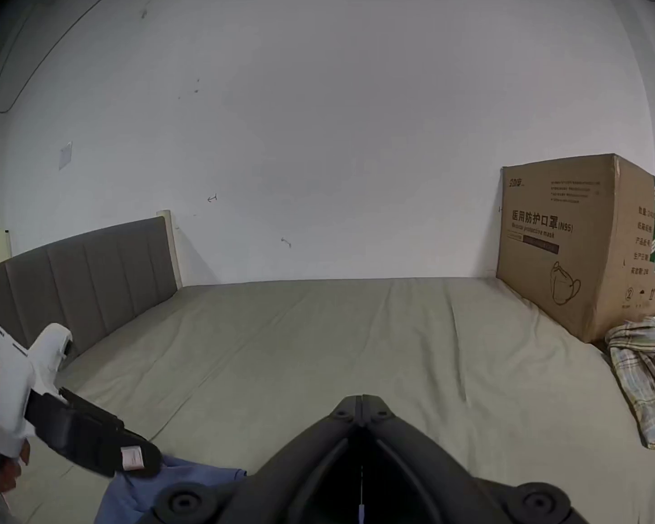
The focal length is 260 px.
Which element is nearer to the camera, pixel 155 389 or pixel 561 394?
pixel 561 394

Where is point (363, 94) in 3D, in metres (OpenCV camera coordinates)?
(0.122, -0.679, 0.894)

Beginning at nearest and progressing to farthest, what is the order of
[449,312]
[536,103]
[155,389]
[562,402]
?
[562,402], [155,389], [449,312], [536,103]

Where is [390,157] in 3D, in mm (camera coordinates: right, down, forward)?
(238, -417, 946)

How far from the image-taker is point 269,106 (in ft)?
3.109

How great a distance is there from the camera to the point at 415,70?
0.836 m

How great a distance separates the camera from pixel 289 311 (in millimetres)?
764

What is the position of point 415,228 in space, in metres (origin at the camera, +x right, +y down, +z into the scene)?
(0.353, -0.143, 0.999)

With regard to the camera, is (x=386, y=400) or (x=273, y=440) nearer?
(x=273, y=440)

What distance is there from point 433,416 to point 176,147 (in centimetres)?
137.6

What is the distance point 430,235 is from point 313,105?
72.1cm

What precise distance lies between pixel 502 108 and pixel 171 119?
1495mm

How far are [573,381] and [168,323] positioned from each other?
43.02 inches

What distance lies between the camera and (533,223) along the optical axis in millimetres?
692

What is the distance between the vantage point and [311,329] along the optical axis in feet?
2.094

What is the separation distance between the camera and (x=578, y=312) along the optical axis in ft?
1.482

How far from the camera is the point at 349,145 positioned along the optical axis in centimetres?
95.4

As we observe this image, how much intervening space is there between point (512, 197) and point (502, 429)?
91.6 cm

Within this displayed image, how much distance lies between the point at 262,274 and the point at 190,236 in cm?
40.2

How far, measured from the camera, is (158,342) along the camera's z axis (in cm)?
60.6

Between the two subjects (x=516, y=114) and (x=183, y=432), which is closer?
(x=183, y=432)

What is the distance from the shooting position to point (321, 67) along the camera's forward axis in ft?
2.895

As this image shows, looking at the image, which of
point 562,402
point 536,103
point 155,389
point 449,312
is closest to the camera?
point 562,402
